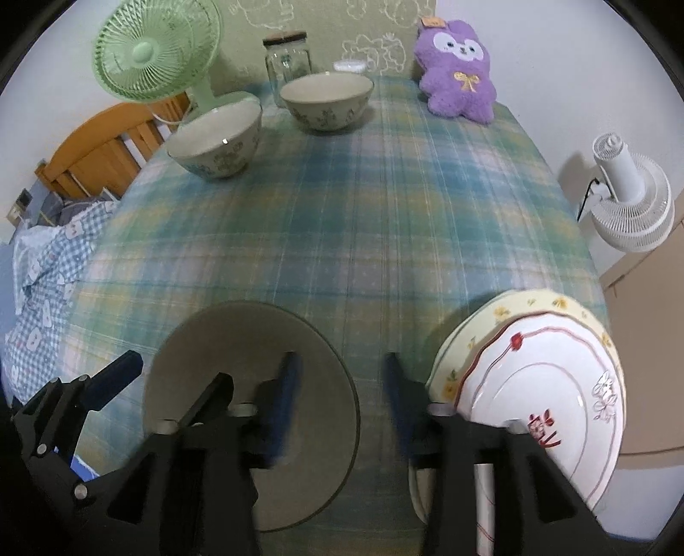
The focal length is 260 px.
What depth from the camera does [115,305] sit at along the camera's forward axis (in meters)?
0.227

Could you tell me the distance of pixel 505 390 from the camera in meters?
0.143

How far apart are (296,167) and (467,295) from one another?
0.237m

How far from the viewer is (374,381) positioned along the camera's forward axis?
0.184 meters

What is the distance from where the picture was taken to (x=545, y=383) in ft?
0.466

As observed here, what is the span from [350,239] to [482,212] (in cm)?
14.8

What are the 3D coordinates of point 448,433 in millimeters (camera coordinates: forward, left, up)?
(64, -31, -41)

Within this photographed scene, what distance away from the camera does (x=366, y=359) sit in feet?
0.627

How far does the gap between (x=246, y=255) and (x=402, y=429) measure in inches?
8.33

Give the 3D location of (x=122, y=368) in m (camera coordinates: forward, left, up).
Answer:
(0.119, 0.137, -0.047)

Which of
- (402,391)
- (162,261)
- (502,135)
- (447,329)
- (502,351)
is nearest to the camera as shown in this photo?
(402,391)

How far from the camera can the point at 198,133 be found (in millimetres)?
267

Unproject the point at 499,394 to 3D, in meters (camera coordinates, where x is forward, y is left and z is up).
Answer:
(0.142, -0.106, -0.067)

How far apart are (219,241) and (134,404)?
19.0cm

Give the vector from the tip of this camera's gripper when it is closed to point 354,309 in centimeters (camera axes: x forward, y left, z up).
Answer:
(8.0, -1.0, 2.4)

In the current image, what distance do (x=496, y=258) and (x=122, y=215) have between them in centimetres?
50.4

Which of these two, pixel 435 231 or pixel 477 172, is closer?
pixel 435 231

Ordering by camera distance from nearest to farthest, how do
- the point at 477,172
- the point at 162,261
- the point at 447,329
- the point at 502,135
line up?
the point at 447,329 → the point at 162,261 → the point at 477,172 → the point at 502,135

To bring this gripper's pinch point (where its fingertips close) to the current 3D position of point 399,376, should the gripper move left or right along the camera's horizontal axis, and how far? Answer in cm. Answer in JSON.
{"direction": "right", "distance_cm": 2.2}

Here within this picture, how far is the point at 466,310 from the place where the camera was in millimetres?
201

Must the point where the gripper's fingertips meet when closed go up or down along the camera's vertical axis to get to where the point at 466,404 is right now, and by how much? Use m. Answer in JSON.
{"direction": "down", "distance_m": 0.025}

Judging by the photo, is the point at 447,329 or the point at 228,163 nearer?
the point at 447,329

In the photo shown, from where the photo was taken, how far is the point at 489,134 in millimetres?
314

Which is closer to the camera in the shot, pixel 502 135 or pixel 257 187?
pixel 257 187

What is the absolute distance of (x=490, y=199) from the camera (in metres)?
0.252

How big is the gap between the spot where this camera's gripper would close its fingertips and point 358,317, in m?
0.080
